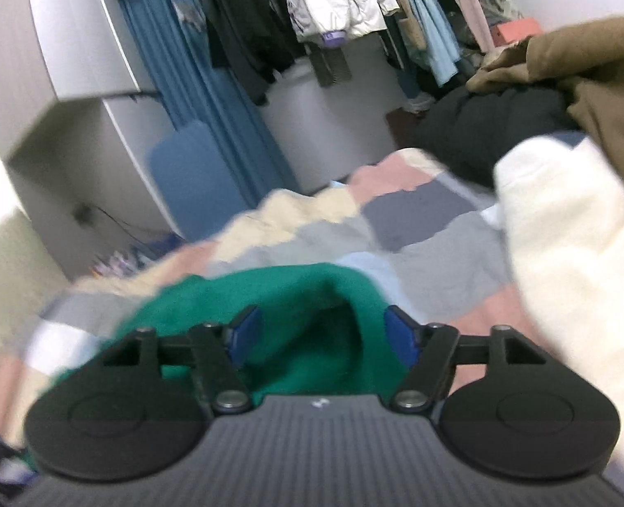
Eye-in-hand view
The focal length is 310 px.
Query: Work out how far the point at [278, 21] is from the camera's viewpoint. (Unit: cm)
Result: 110.0 cm.
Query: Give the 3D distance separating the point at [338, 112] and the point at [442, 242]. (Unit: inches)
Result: 80.6 in.
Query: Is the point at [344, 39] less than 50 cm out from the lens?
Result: No.
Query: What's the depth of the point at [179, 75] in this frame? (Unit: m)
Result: 1.822 m.
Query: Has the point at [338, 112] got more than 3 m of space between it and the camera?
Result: No.
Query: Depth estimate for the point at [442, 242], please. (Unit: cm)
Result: 41.6 cm.
